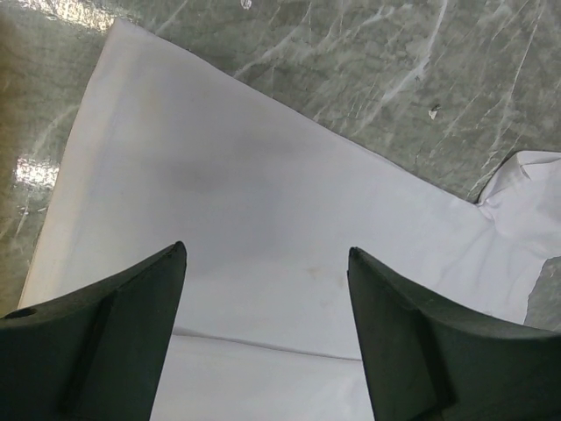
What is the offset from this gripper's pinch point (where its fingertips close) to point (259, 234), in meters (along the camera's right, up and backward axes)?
(-0.009, 0.001, -0.120)

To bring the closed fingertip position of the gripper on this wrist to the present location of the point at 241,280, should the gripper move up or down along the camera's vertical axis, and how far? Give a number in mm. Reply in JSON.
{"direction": "down", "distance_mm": 37}

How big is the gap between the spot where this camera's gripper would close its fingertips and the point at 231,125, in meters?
0.111

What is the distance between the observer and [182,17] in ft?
0.632

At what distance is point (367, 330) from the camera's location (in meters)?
0.116

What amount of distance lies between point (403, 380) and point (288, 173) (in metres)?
0.190

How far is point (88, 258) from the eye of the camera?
22.5 cm

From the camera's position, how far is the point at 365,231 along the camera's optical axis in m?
0.310

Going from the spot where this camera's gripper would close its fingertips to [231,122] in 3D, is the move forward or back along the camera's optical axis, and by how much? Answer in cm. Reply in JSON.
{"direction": "forward", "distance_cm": 7.7}

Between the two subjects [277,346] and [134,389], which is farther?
[277,346]

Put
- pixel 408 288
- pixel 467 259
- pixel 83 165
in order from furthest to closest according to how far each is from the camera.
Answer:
pixel 467 259, pixel 83 165, pixel 408 288

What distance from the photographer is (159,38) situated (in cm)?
19.2

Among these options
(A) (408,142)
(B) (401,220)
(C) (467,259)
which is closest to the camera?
(A) (408,142)

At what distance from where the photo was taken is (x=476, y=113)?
1.005 feet

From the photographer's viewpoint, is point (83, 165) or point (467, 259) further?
point (467, 259)

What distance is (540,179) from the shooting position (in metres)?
0.376

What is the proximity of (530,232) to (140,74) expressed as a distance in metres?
0.455

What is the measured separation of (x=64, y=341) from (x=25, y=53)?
173 millimetres

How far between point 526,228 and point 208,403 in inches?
15.93

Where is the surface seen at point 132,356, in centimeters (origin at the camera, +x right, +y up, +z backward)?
(-4.2, -4.1, -9.8)

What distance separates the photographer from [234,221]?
25.6 cm

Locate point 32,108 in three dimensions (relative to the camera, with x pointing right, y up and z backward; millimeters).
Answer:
(-133, 56, -183)

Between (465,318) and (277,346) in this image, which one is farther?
(277,346)

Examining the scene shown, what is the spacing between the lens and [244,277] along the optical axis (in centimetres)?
28.0

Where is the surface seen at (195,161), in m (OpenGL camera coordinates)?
(-0.055, 0.034, -0.228)

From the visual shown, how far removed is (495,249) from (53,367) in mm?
450

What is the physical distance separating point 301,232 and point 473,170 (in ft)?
0.618
